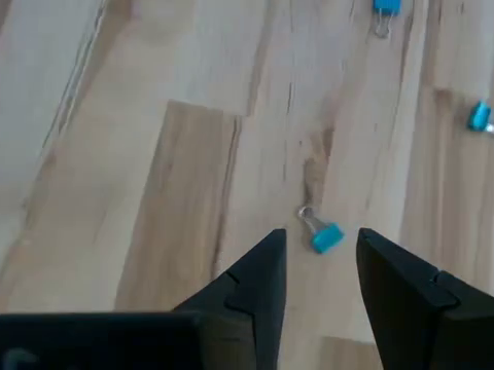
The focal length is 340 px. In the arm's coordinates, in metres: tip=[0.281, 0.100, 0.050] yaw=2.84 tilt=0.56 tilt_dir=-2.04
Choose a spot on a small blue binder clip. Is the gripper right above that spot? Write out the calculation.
Small blue binder clip: at (324, 235)
Spot straight below the gripper: (303, 245)
Error right in the picture: about 0.010 m
Error up in the picture: about 0.005 m
Picture right, in the arm's axes = (cos(yaw), sin(yaw)) = (cos(2.84), sin(2.84)) = (-0.955, 0.297)
Picture up, in the arm's axes = (-sin(yaw), cos(yaw)) = (-0.297, -0.955)
Move = error right * picture right + error up * picture up = 0.010 * (-0.955, 0.297) + 0.005 * (-0.297, -0.955) = (-0.011, -0.002) m
Goal = tip + move = (0.281, 0.100) + (-0.011, -0.002) = (0.270, 0.098) m
Length of the move = sqrt((-0.011)^2 + (-0.002)^2) = 0.011 m
Lined up (within 0.02 m)? 0.011 < 0.02, so yes
